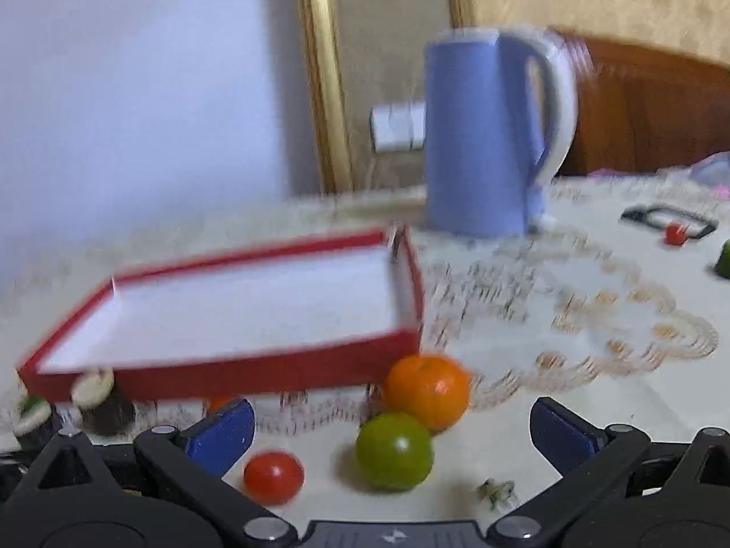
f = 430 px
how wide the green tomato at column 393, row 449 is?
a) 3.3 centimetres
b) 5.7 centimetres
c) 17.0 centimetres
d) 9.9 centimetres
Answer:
a
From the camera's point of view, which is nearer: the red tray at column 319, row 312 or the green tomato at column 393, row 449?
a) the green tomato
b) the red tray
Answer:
a
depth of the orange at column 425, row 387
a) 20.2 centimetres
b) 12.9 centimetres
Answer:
a
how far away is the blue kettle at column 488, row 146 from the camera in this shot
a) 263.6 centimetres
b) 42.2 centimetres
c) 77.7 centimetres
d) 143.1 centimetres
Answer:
b
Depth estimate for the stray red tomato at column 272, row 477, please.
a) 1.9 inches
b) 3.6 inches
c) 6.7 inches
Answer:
c
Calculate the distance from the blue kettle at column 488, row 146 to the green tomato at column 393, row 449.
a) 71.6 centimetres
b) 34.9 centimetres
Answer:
b
